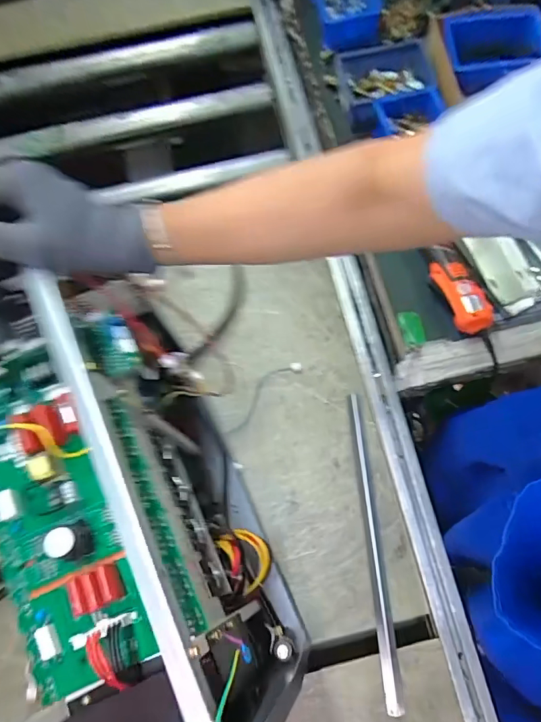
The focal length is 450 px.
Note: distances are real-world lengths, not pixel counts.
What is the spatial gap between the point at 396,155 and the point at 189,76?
2.776ft

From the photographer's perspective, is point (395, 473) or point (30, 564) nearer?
point (30, 564)

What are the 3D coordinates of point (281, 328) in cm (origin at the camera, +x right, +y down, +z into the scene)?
(2.2, -3.8, 69.9)

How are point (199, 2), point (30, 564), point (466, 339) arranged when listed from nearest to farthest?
point (30, 564)
point (466, 339)
point (199, 2)

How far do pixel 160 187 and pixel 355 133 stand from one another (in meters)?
0.333

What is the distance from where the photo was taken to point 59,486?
363mm

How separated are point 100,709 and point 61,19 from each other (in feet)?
4.183

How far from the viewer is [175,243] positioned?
1.326 feet

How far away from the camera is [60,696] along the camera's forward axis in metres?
0.306

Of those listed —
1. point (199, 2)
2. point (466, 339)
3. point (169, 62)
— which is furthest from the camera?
point (199, 2)

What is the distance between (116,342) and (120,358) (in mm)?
14

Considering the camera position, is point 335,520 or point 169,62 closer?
point 335,520

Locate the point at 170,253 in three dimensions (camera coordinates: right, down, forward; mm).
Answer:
(-77, -80, 408)

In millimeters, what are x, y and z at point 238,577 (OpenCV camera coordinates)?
(-33, 236, 456)

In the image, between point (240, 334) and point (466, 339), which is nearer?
point (466, 339)

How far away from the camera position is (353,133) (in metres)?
0.800

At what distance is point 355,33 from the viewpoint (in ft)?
2.859

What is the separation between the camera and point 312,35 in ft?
3.147

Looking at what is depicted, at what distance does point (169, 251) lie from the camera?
1.331ft

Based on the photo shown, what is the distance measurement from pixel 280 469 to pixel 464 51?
68.3 cm

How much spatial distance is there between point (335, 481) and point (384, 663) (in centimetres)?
23.8

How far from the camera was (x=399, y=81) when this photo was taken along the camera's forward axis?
82.1cm

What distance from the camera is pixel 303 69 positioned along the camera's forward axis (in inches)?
35.92
